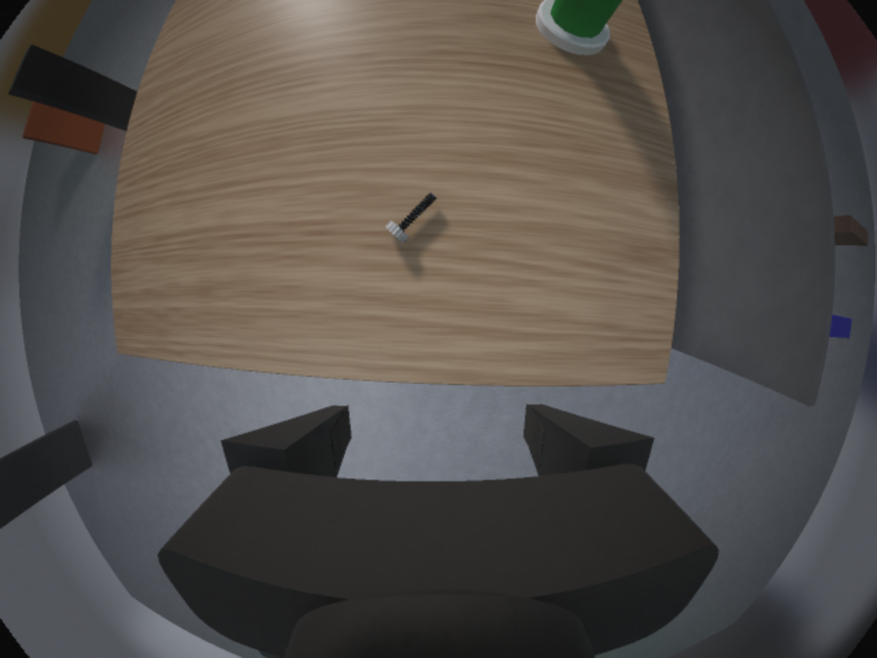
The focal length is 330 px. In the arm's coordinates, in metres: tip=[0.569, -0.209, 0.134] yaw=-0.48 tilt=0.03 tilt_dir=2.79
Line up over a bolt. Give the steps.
Bolt: pixel (415, 214)
Where the gripper would land: (443, 336)
Gap right in the picture: about -0.024 m
Gap up in the picture: about 0.115 m
Picture right, in the arm's axes = (cos(yaw), sin(yaw)) = (cos(-0.48), sin(-0.48)) = (0.887, -0.462)
Picture up, in the arm's axes = (-sin(yaw), cos(yaw)) = (0.462, 0.887)
Move = gap right * picture right + gap up * picture up = -0.024 * (0.887, -0.462) + 0.115 * (0.462, 0.887) = (0.032, 0.113) m
New position = tip + move = (0.569, -0.209) + (0.032, 0.113) = (0.601, -0.096) m
Length of the move = sqrt(0.032^2 + 0.113^2) = 0.117 m
Lined up already (within 0.02 m)? 0.117 >= 0.02, so no
